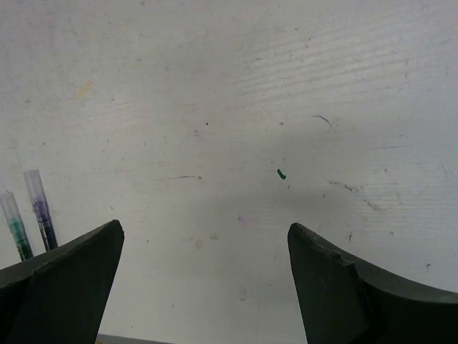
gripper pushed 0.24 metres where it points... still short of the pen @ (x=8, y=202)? no
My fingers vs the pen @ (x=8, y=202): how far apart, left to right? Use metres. left 0.209 metres
